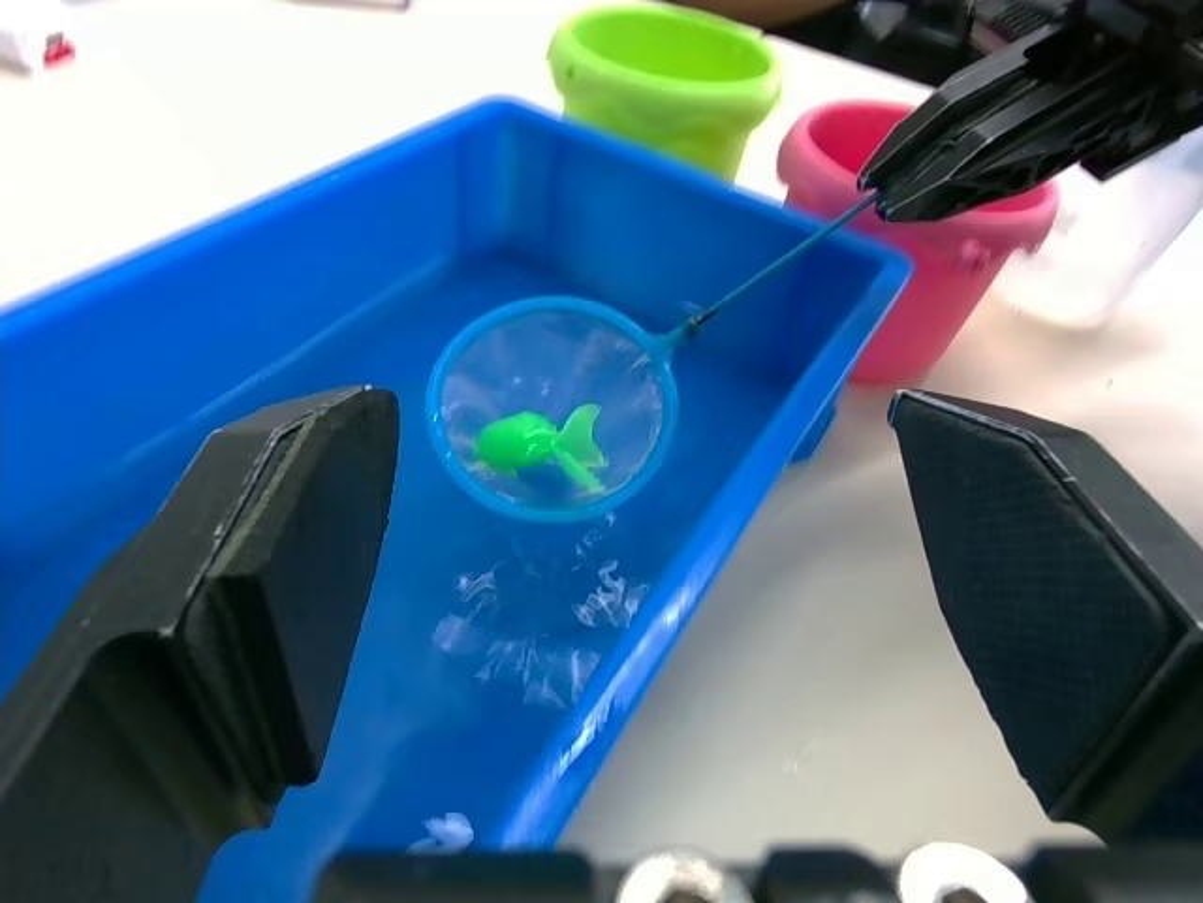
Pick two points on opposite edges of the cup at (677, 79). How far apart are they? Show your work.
True size ≈ 10.9 cm
Endpoints: (558, 32), (766, 114)
Apparent size = √((766 - 558)² + (114 - 32)²) = 224 px
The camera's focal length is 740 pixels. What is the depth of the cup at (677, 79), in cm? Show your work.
Depth = focal length × true size / apparent size = 740 × 10.9 / 224 = 36.0 cm
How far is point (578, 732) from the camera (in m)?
0.14
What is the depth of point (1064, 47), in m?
0.20
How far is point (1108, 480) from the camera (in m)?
0.07
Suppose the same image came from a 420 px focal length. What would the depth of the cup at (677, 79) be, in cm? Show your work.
Depth = focal length × true size / apparent size = 420 × 10.9 / 224 = 20.4 cm
